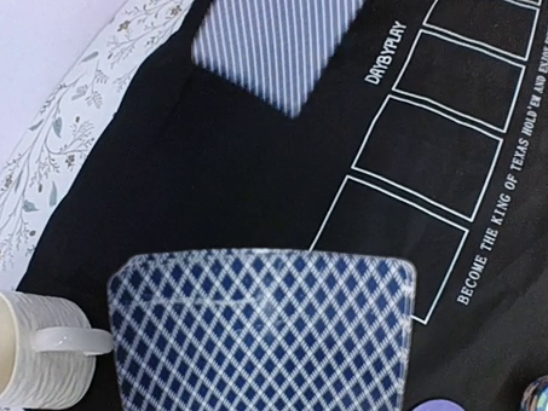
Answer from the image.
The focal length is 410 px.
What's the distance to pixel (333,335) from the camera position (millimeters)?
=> About 73 millimeters.
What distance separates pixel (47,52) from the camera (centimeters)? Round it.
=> About 43 centimeters from the camera.
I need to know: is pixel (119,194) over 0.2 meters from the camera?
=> yep
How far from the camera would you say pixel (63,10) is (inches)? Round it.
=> That's 16 inches.
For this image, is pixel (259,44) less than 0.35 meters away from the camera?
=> yep
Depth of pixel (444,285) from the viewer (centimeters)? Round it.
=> I'd estimate 25 centimeters.
